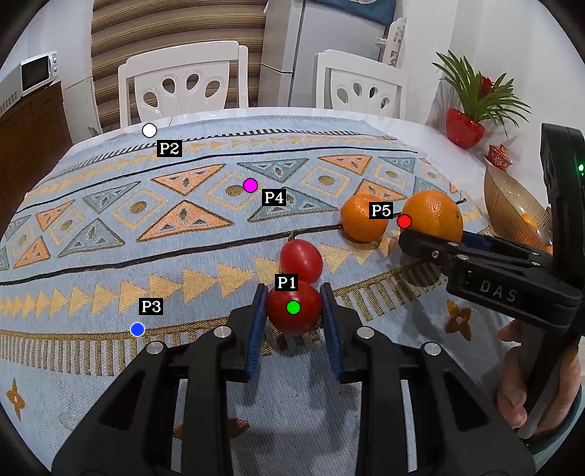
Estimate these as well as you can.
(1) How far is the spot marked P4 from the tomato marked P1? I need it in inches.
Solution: 5.8 inches
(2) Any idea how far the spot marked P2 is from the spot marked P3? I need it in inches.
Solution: 14.9 inches
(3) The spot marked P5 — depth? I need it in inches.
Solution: 6.2 inches
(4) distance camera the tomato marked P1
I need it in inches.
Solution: 4.1 inches
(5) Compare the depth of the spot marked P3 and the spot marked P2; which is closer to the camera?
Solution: the spot marked P3
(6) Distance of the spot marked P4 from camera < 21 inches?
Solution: yes
